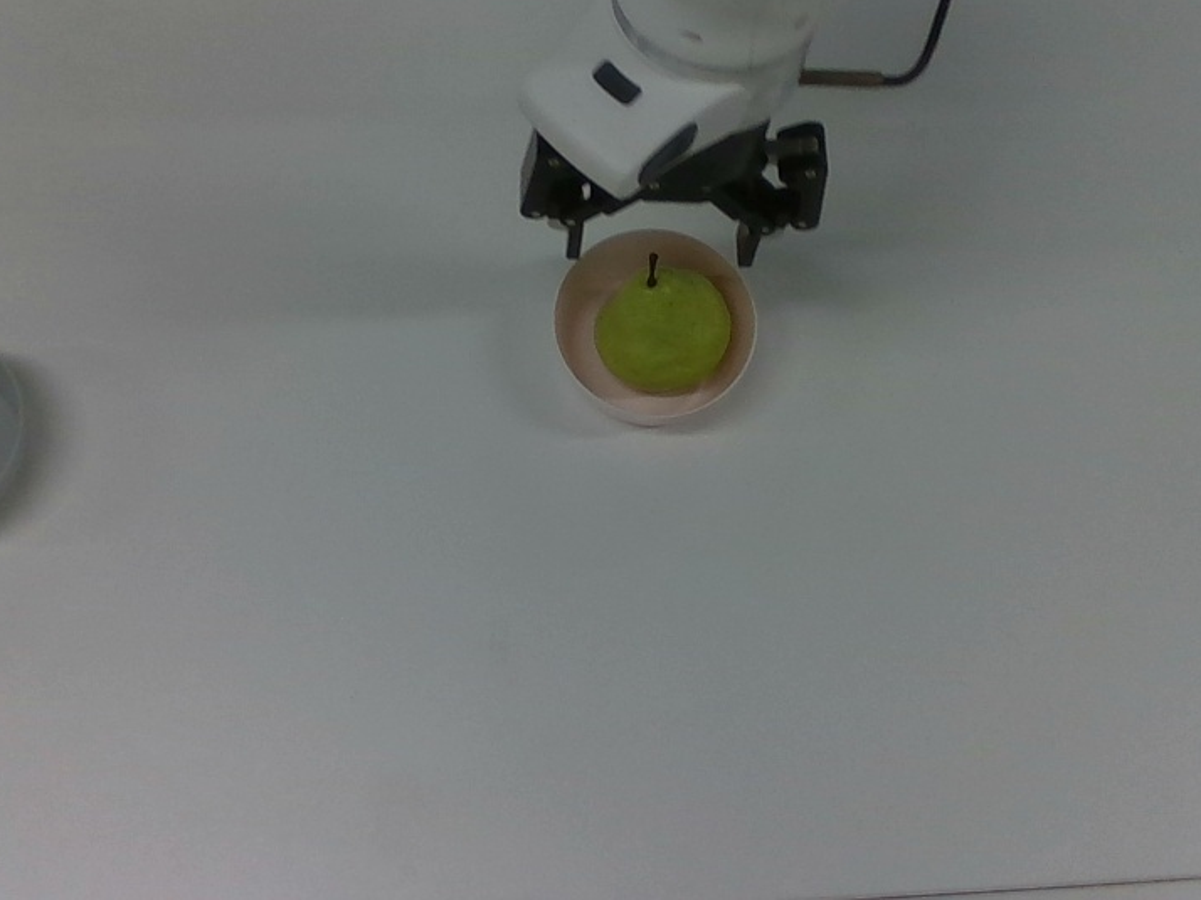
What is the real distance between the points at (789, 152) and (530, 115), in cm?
15.9
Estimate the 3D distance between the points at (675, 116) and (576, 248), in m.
0.197
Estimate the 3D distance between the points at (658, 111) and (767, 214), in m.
0.173
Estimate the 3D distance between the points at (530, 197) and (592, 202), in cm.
3.1
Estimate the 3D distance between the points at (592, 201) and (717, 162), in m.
0.093
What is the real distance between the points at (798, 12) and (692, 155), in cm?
9.9
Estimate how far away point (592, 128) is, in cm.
60.6
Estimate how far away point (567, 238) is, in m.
0.790
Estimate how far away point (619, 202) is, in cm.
73.9
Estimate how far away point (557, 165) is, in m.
0.720
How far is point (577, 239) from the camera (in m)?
0.784
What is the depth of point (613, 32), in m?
0.616
